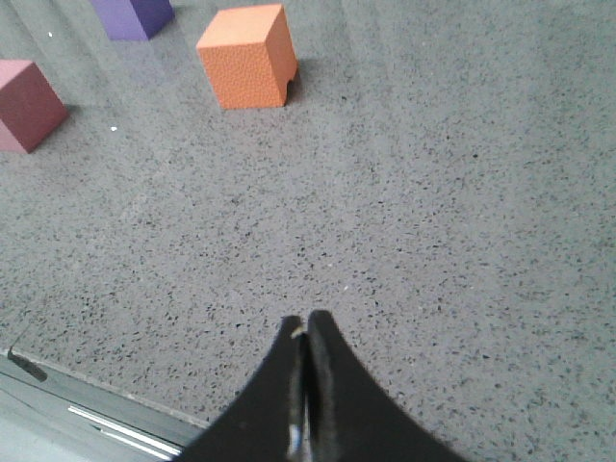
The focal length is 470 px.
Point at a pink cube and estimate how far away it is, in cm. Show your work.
Location: (33, 111)
Opposite edges: (34, 63), (34, 148)
Apparent size = 148 - 63 = 85 px
Real size: about 7.6 cm
Depth = focal length * real size / apparent size = 470 * 7.6 / 85 = 42.0 cm
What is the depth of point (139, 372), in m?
0.263
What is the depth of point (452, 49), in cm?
41.4
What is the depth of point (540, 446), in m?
0.200
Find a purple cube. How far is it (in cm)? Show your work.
Location: (129, 19)
Opposite edges: (100, 20), (170, 20)
Apparent size = 170 - 100 = 70 px
Real size: about 8.0 cm
Depth = focal length * real size / apparent size = 470 * 8.0 / 70 = 53.7 cm
